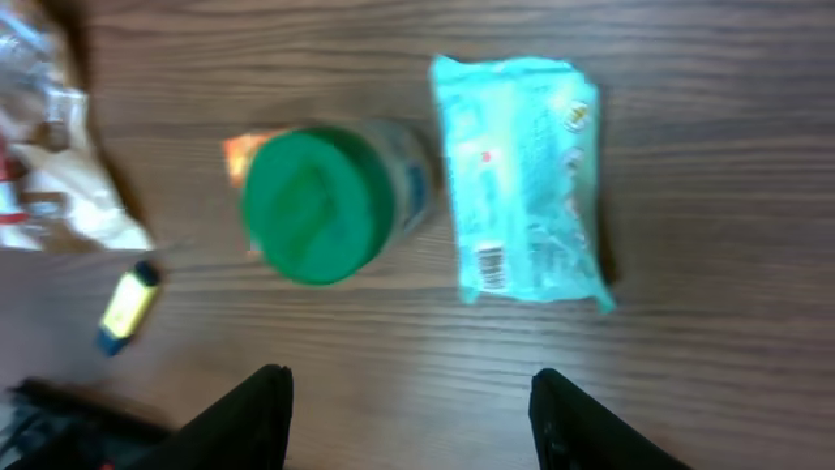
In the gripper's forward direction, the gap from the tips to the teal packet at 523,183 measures 11 centimetres.
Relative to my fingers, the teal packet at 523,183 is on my right.
